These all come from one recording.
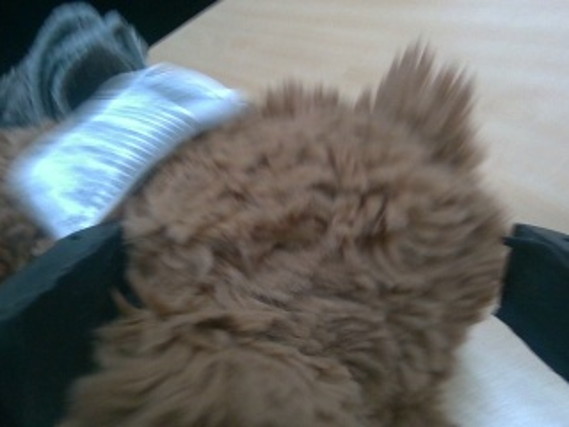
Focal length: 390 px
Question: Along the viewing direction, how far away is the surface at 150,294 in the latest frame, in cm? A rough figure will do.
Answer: ~7 cm

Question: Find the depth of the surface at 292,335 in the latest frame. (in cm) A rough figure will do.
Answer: ~7 cm

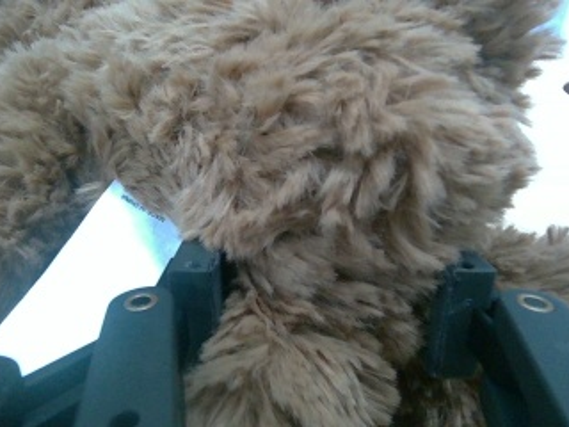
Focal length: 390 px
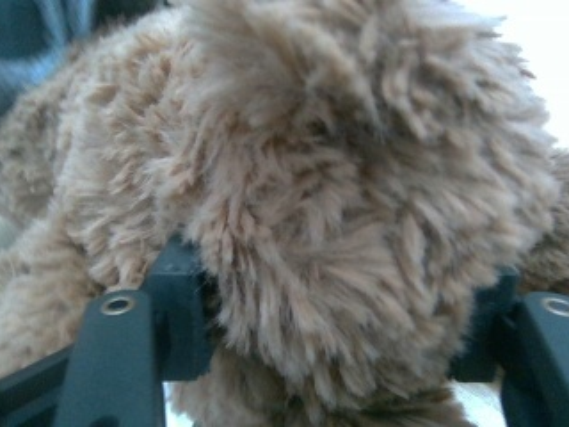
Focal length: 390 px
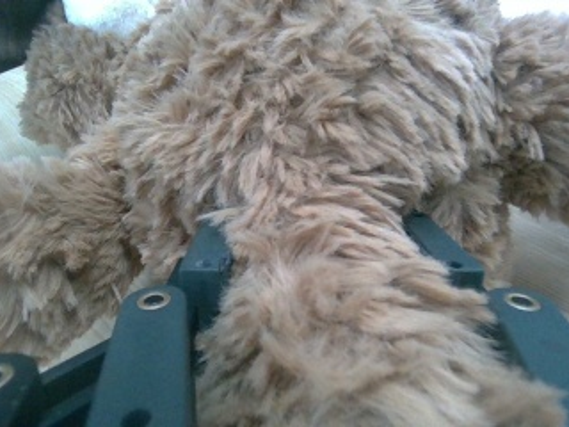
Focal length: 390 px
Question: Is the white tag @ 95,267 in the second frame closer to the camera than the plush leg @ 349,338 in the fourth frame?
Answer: nope

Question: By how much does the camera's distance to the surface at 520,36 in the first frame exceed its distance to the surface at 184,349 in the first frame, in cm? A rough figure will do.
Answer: ~21 cm

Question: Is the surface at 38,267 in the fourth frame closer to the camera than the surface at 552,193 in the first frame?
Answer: yep

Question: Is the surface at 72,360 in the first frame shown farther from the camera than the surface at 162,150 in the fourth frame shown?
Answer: nope

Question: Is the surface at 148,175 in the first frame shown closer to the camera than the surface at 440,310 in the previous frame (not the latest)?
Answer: nope

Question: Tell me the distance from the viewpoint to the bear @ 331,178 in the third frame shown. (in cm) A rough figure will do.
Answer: ~7 cm

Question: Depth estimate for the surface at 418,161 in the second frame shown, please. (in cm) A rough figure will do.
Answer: ~7 cm

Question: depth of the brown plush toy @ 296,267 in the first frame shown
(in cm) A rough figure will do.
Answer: ~8 cm

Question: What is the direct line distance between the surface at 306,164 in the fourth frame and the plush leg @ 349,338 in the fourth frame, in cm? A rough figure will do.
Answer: ~4 cm

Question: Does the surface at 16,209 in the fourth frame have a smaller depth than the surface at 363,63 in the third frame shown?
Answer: nope

